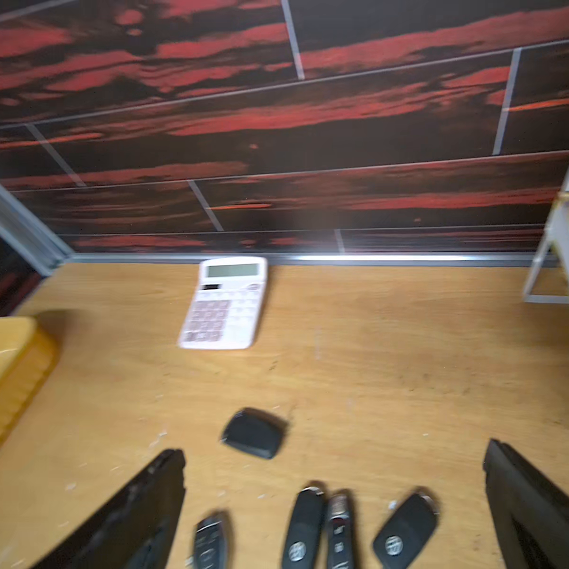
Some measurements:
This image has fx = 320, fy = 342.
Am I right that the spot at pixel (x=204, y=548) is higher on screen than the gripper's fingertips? no
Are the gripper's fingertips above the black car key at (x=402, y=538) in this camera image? yes
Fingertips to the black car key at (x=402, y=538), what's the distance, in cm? 25.9
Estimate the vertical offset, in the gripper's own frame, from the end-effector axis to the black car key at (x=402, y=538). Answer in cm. down 23.0
